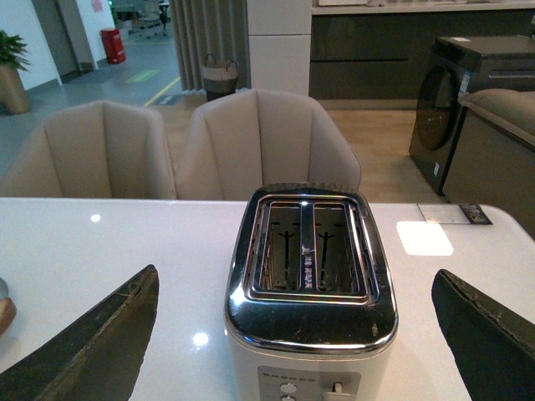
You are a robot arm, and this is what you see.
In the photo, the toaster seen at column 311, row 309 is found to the right of the gripper.
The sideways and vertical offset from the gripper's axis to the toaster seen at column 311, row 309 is 0.03 metres to the right and 0.15 metres down.
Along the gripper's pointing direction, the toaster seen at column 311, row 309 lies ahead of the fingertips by 0.12 metres.
